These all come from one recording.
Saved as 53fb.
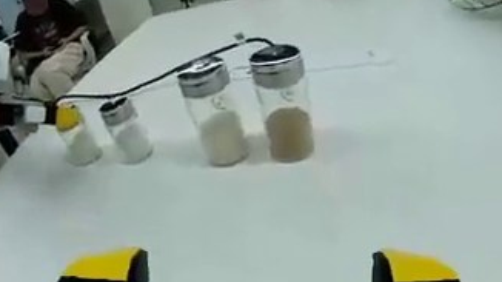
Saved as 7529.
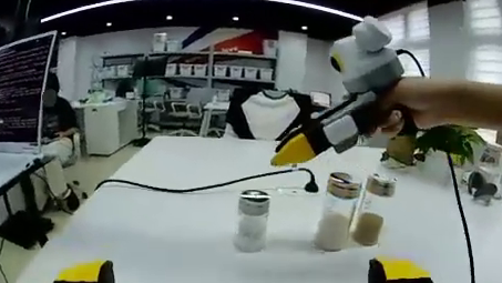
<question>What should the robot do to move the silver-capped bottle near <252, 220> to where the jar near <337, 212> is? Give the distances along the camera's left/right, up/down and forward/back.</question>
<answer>Right by 5.2 inches, up by 0.2 inches and forward by 0.3 inches.</answer>
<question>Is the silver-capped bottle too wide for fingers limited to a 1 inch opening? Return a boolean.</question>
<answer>True</answer>
